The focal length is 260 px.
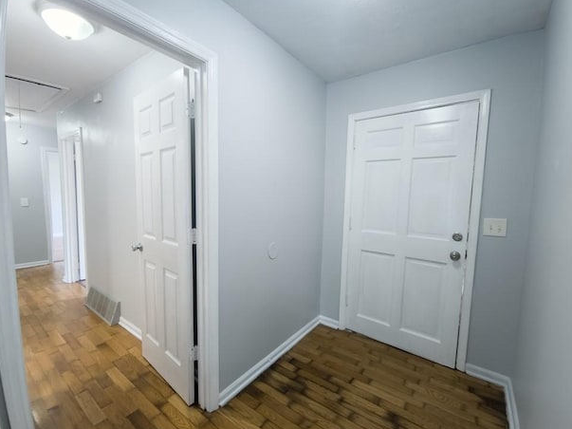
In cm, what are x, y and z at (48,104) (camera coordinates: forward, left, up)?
(318, 294, 135)

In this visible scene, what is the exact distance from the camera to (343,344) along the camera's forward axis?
2.28m

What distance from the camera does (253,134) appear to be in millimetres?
1695

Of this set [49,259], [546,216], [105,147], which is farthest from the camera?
[49,259]

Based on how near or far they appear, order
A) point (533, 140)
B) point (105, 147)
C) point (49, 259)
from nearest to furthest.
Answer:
point (533, 140) < point (105, 147) < point (49, 259)

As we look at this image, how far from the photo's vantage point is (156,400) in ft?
5.32

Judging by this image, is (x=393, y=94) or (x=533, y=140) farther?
(x=393, y=94)

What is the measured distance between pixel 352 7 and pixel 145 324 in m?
2.54

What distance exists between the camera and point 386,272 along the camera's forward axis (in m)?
2.25

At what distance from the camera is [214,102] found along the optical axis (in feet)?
4.68

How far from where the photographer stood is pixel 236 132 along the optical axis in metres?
1.58

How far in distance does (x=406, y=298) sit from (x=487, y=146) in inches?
51.0

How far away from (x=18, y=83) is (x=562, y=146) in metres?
4.25

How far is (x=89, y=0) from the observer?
96cm

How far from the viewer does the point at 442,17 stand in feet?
5.00

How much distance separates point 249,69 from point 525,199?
1.98m

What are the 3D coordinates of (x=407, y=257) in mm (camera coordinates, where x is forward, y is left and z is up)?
(2130, -1011, -362)

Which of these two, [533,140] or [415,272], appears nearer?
[533,140]

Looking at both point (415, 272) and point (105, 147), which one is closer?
point (415, 272)

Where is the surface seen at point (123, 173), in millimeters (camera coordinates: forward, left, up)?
(2297, 1457, 368)

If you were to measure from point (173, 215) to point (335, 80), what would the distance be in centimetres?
188

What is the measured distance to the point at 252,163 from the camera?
1706 mm

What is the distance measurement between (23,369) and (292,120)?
1970 mm
